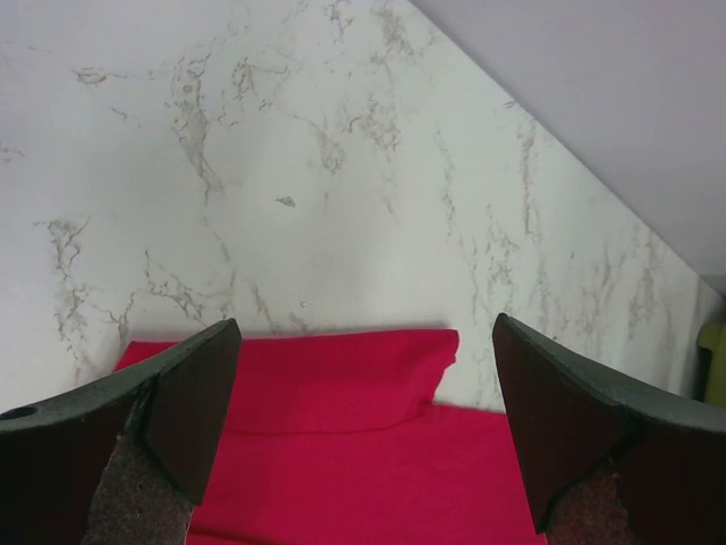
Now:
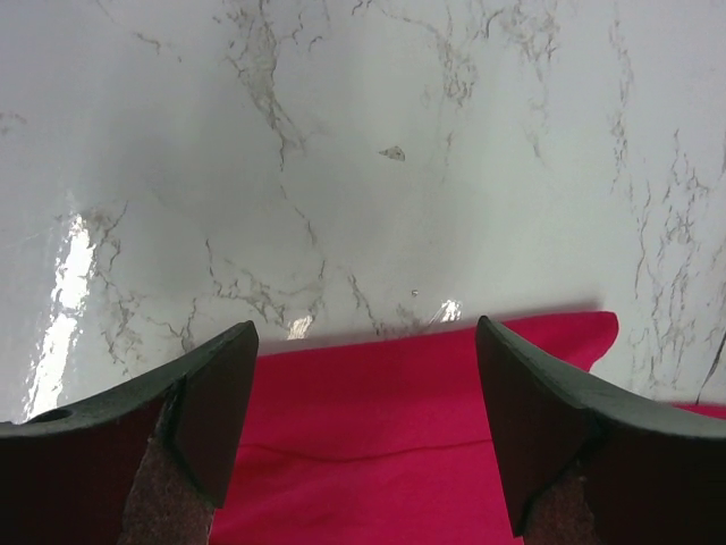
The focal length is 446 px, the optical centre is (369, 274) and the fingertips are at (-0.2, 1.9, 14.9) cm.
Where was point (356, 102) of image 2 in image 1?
[261, 165]
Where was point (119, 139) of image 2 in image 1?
[90, 173]
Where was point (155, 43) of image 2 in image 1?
[123, 115]
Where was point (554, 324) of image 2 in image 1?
[412, 336]
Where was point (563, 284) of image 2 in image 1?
[418, 307]
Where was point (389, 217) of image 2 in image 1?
[284, 245]
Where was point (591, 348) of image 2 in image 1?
[442, 359]
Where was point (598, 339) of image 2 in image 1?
[448, 353]
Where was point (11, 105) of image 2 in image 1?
[14, 143]
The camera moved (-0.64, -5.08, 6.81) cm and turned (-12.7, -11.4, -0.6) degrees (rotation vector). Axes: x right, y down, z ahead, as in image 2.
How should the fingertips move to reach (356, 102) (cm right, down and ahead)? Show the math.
Match in image 1: (261, 165)
Lens distortion: small
With the camera's turn undone = (261, 165) rotated by (12.7, 11.4, 0.6) degrees = (349, 56)
Parallax in y = 56 - 102 = -46 px
Pixels from centre = 56 - 274 = -218 px
Depth = (focal length * move down - pixels from centre * move ahead) / parallax = (446 * (-5.08) - (-218) * 6.81) / (-46) = (-2265.68 - (-1484.58)) / (-46) = -781.1 / (-46) = 17.0 cm
Right of the camera = (x - centre x) * depth / focal length = (356 - 369) * 17.0 / 446 = -0.5 cm
Down from the camera = (y - centre y) * depth / focal length = (102 - 274) * 17.0 / 446 = -6.6 cm
From the fingertips = (right, down, depth) - fingertips = (-0.5, -6.6, 17.0) - (-0.2, 1.9, 14.9) = (-0.3, -8.5, 2.1) cm
If I closed now, would that point be between the fingertips? no
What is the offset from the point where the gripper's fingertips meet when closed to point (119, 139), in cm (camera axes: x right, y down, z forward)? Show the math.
Match in image 1: (90, 173)
Lens distortion: small
With the camera's turn undone = (90, 173) rotated by (12.7, 11.4, 0.6) degrees = (187, 75)
Parallax in x = 187 - 119 = 68 px
Pixels from centre = 187 - 369 = -182 px
Depth = (focal length * move right - pixels from centre * move ahead) / parallax = (446 * (-0.64) - (-182) * 6.81) / 68 = (-285.44 - (-1239.42)) / 68 = 953.98 / 68 = 14.0 cm
Right of the camera = (x - centre x) * depth / focal length = (119 - 369) * 14.0 / 446 = -7.8 cm
Down from the camera = (y - centre y) * depth / focal length = (139 - 274) * 14.0 / 446 = -4.2 cm
From the fingertips = (right, down, depth) - fingertips = (-7.8, -4.2, 14.0) - (-0.2, 1.9, 14.9) = (-7.6, -6.1, -0.9) cm
If I closed now, would that point be between the fingertips? no
